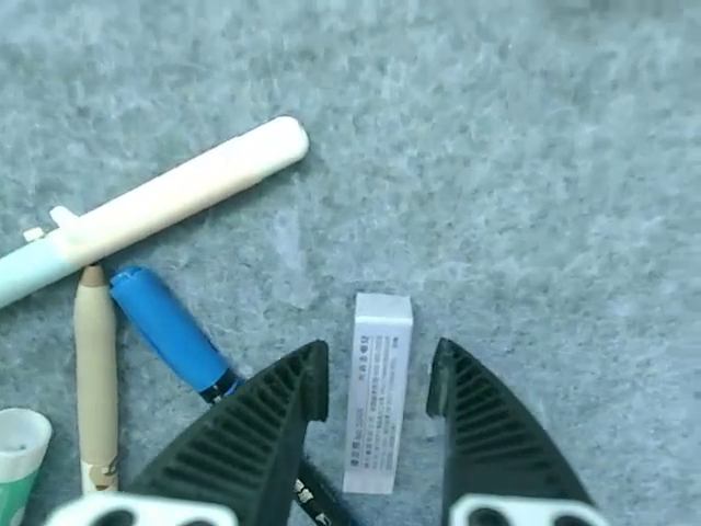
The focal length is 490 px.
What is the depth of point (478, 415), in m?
0.10
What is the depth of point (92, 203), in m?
0.14
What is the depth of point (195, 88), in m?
0.12
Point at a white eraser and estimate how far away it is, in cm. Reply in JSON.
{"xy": [378, 393], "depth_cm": 13.5}
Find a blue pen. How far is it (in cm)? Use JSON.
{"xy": [171, 329], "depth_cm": 14.0}
